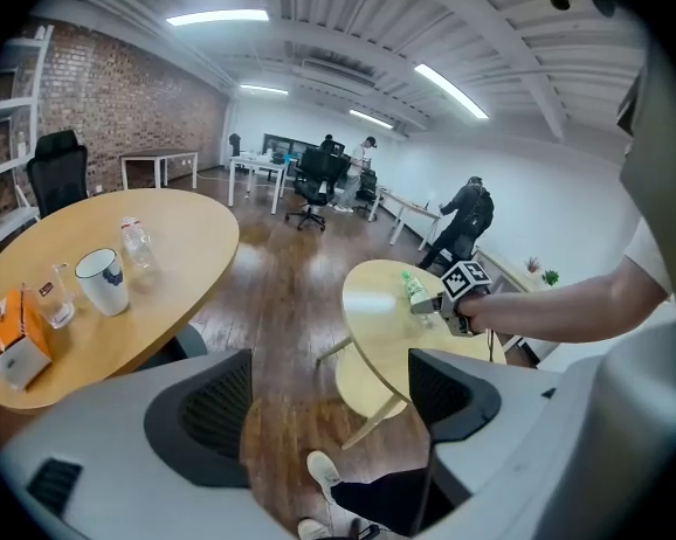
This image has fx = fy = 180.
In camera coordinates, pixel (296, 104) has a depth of 3838 mm.
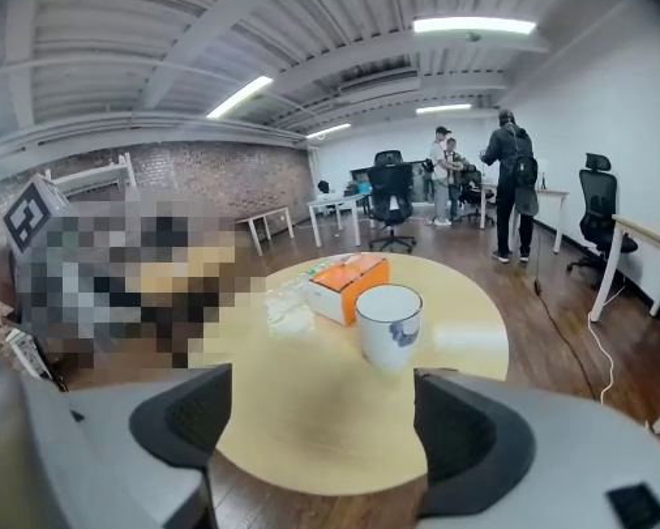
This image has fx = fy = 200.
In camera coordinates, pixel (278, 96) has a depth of 2643 mm.
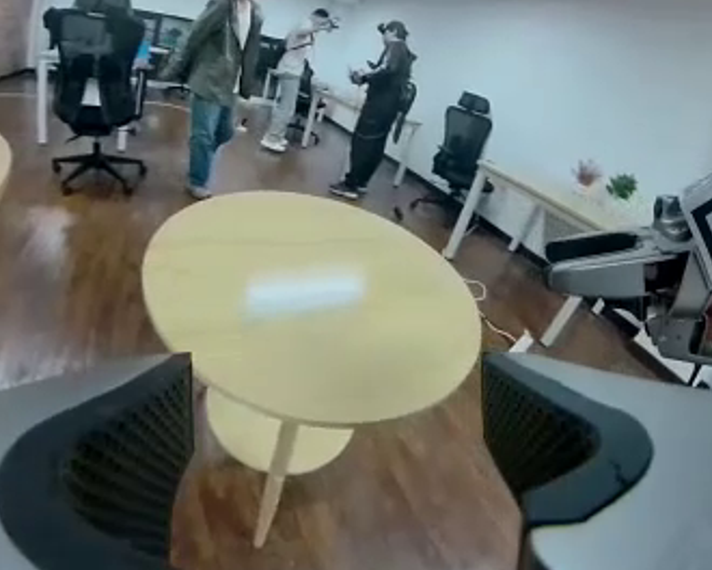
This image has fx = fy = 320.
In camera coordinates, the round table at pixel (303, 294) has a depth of 509 mm.
